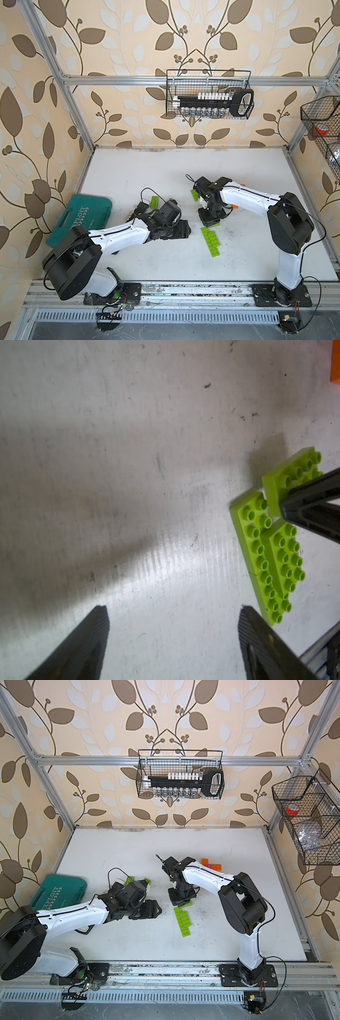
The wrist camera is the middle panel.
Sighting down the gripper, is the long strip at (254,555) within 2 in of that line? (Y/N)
N.

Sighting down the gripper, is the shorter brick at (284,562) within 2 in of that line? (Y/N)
N.

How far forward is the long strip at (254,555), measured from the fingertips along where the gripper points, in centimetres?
6.8 cm.

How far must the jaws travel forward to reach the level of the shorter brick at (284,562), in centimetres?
6.8 cm.

